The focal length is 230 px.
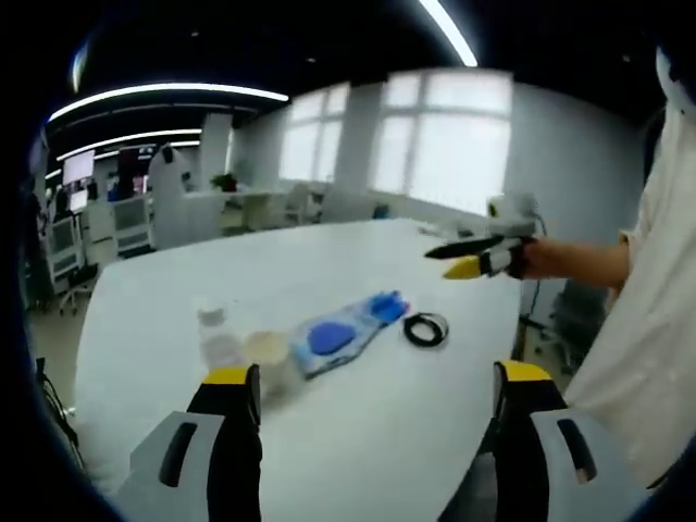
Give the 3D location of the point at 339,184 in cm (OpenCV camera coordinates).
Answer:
(-46.9, -124.8, 325.4)

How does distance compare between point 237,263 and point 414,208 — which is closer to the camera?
point 237,263

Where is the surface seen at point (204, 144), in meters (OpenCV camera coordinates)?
(-3.831, -2.861, 3.701)

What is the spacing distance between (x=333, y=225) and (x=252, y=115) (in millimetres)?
5503

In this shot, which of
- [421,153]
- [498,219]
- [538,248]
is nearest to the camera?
[538,248]

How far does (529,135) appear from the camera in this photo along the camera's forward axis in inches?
65.90

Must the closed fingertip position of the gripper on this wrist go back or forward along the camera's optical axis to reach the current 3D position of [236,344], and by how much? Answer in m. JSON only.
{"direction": "forward", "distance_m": 0.111}

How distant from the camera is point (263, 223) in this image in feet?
10.428

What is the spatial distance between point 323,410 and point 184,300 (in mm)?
465

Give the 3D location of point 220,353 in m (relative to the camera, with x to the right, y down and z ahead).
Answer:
(-0.174, 0.098, 0.211)

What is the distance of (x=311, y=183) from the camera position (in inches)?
134.55

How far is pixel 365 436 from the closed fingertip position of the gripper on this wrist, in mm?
234

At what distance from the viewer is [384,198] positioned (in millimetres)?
2877

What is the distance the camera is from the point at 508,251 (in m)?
0.273

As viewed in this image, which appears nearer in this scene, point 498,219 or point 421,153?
point 498,219

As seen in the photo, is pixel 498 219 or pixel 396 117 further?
pixel 396 117

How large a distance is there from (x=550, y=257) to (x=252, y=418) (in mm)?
382

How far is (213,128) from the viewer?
371.0 cm

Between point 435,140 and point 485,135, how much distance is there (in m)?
0.597

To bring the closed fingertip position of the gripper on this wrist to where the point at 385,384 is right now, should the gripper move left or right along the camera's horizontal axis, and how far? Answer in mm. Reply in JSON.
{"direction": "right", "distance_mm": 27}

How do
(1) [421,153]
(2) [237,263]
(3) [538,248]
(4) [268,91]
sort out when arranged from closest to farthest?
(3) [538,248] < (2) [237,263] < (1) [421,153] < (4) [268,91]

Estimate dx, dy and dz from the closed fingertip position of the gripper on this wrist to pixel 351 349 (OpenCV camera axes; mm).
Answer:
(-36, 107, 306)

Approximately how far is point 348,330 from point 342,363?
0.091 metres

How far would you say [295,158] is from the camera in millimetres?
3728

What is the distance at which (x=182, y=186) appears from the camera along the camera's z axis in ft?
5.848

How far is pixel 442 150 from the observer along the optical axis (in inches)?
90.61

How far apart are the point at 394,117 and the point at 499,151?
4.603 feet
